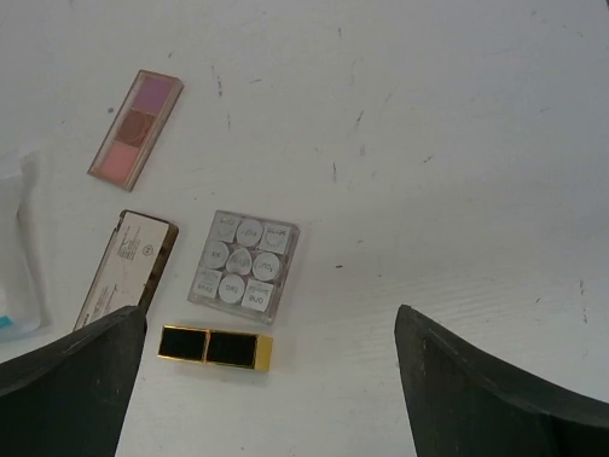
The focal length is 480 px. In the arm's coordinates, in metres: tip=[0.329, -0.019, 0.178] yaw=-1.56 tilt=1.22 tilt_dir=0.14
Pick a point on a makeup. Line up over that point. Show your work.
Makeup: at (148, 105)
Going straight down, the gripper lands at: (370, 369)
Error right in the image ≈ -0.177 m
Error up in the image ≈ 0.225 m
Image right, in the arm's axes = (cos(yaw), sin(yaw)) = (cos(-1.56), sin(-1.56)) = (0.011, -1.000)
Image up, in the arm's axes = (-sin(yaw), cos(yaw)) = (1.000, 0.011)
Move = error right * image right + error up * image up = -0.177 * (0.011, -1.000) + 0.225 * (1.000, 0.011) = (0.223, 0.179) m
New position = tip + move = (0.329, -0.019) + (0.223, 0.179) = (0.552, 0.160) m
Distance to move = sqrt(0.223^2 + 0.179^2) = 0.286 m
Already lined up (within 0.02 m)? 0.286 >= 0.02, so no
